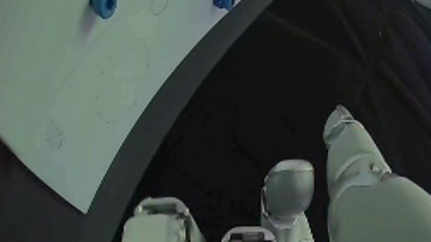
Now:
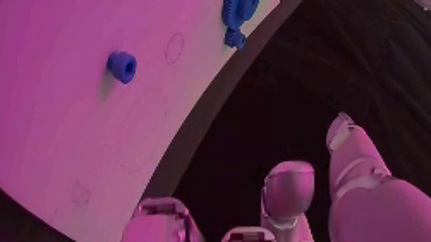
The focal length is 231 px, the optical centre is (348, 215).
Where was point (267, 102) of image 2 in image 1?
[258, 76]
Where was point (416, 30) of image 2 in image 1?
[415, 22]
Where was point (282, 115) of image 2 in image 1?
[272, 91]
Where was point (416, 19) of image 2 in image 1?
[416, 12]
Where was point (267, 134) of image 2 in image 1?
[255, 109]
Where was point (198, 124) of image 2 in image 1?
[183, 87]
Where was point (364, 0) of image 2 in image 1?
out of view
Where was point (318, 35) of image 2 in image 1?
[315, 16]
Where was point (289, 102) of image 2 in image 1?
[280, 78]
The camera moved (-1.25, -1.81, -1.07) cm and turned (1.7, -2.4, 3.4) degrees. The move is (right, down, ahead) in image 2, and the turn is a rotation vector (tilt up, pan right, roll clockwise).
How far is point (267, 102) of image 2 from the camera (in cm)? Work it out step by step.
Match in image 1: (258, 76)
Lens distortion: too large to triangulate
Depth ≈ 55.9 cm
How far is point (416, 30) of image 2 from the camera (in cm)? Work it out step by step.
Match in image 1: (415, 22)
Lens distortion: too large to triangulate
Depth ≈ 120.5 cm
